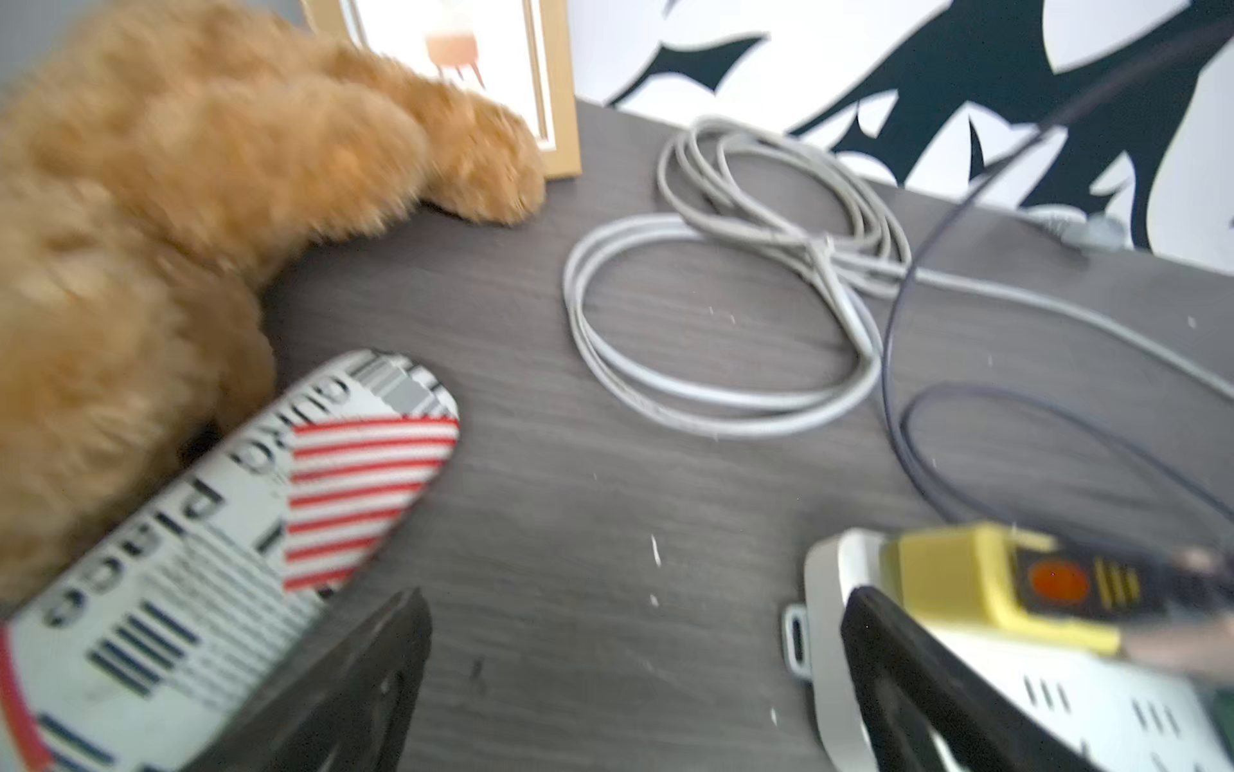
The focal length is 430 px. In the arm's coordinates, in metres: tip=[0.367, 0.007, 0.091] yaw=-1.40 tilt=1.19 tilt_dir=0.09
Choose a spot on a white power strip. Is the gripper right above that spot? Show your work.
White power strip: at (1128, 714)
Going straight down, the gripper lands at: (592, 670)
Error right in the picture ≈ 0.180 m
Error up in the picture ≈ -0.013 m
Picture right, in the arm's axes = (cos(yaw), sin(yaw)) = (cos(-1.40), sin(-1.40)) = (0.170, -0.985)
Picture up, in the arm's axes = (-sin(yaw), cos(yaw)) = (0.985, 0.170)
Move = error right · picture right + error up · picture up = 0.180 · (0.170, -0.985) + (-0.013) · (0.985, 0.170) = (0.018, -0.180) m
Target = tip + move = (0.367, 0.007) + (0.018, -0.180) = (0.385, -0.173) m
Length of the move = √(0.018² + (-0.180)²) = 0.181 m
Lined up (within 0.02 m)? 0.181 ≥ 0.02, so no
